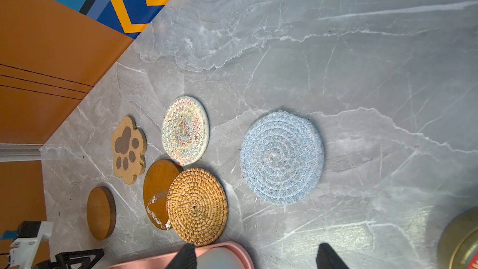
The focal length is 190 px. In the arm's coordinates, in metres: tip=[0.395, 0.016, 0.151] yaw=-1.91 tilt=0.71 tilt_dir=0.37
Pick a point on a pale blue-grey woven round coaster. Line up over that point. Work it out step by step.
Pale blue-grey woven round coaster: at (282, 146)
Going straight down, the gripper lands at: (318, 196)
Offset right in the image ~ -0.040 m
Offset up in the image ~ 0.054 m
Image right, in the arm's axes = (cos(yaw), sin(yaw)) = (cos(-1.91), sin(-1.91)) = (-0.333, -0.943)
Image up, in the arm's axes = (-sin(yaw), cos(yaw)) = (0.943, -0.333)
Move = offset right * image right + offset up * image up = -0.040 * (-0.333, -0.943) + 0.054 * (0.943, -0.333) = (0.064, 0.020) m
Goal = tip + move = (0.395, 0.016) + (0.064, 0.020) = (0.459, 0.036) m
Length of the move = sqrt(0.064**2 + 0.020**2) = 0.067 m
Lined up before the move (within 0.02 m)? 0.067 >= 0.02, so no
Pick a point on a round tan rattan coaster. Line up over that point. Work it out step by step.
Round tan rattan coaster: at (196, 197)
Going straight down, the gripper lands at: (318, 196)
Offset right in the image ~ -0.175 m
Offset up in the image ~ -0.015 m
Image right, in the arm's axes = (cos(yaw), sin(yaw)) = (cos(-1.91), sin(-1.91)) = (-0.333, -0.943)
Image up, in the arm's axes = (-sin(yaw), cos(yaw)) = (0.943, -0.333)
Move = offset right * image right + offset up * image up = -0.175 * (-0.333, -0.943) + (-0.015) * (0.943, -0.333) = (0.044, 0.170) m
Goal = tip + move = (0.395, 0.016) + (0.044, 0.170) = (0.439, 0.186) m
Length of the move = sqrt(0.044**2 + 0.170**2) = 0.176 m
Lined up before the move (within 0.02 m)? 0.176 >= 0.02, so no
